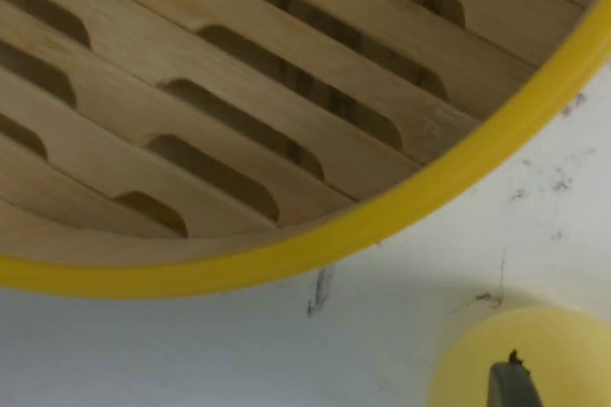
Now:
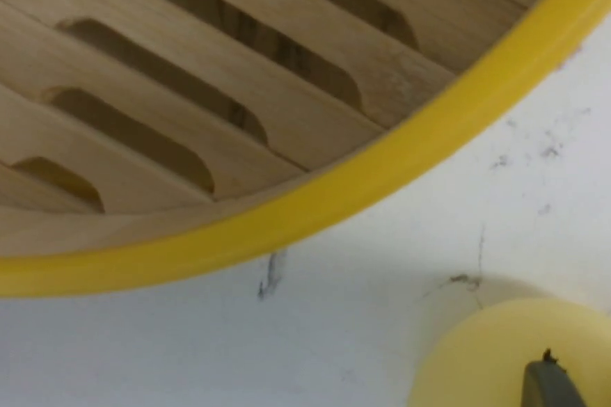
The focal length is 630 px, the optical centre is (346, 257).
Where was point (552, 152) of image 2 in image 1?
[563, 186]
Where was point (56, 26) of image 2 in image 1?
[156, 85]
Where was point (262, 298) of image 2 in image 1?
[310, 314]
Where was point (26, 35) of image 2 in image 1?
[131, 92]
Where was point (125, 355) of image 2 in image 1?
[189, 365]
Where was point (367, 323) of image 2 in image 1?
[402, 337]
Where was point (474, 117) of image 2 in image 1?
[493, 151]
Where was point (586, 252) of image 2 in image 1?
[594, 273]
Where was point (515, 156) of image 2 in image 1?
[530, 190]
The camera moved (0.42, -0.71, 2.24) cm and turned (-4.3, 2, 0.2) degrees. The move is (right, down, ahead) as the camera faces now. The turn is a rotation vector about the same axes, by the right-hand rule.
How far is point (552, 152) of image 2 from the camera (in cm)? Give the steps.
Same point in image 1: (563, 186)
Lens distortion: small
With the camera's turn undone = (563, 186) rotated by (4.3, -2, -0.2) degrees = (541, 138)
Disparity in y = 138 − 152 = -14 px
Pixels from centre = 138 − 257 = -119 px
Depth = (focal length × move down − pixels from centre × move ahead) / disparity = (630 × (-0.71) − (-119) × 2.24) / (-14) = (-447.3 − (-266.56)) / (-14) = -180.74 / (-14) = 12.9 cm
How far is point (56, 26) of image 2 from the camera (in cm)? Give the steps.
Same point in image 1: (156, 85)
Lens distortion: small
With the camera's turn undone = (156, 85) rotated by (4.3, -2, -0.2) degrees = (126, 31)
Disparity in x = 126 − 56 = 70 px
Pixels from centre = 126 − 346 = -220 px
Depth = (focal length × move right − pixels from centre × move ahead) / disparity = (630 × 0.42 − (-220) × 2.24) / 70 = (264.6 − (-492.8)) / 70 = 757.4 / 70 = 10.8 cm
